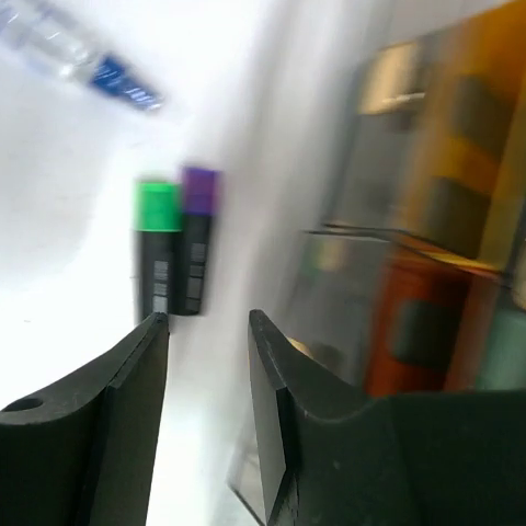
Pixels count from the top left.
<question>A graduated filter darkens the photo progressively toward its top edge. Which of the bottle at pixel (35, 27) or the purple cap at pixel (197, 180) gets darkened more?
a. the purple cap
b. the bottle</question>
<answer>b. the bottle</answer>
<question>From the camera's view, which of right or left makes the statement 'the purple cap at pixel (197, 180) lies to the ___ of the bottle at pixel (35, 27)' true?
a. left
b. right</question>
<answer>b. right</answer>
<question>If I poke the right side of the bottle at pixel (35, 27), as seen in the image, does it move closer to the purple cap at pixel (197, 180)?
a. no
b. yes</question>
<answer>a. no</answer>
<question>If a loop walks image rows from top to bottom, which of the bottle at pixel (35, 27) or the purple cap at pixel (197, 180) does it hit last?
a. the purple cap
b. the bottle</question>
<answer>a. the purple cap</answer>
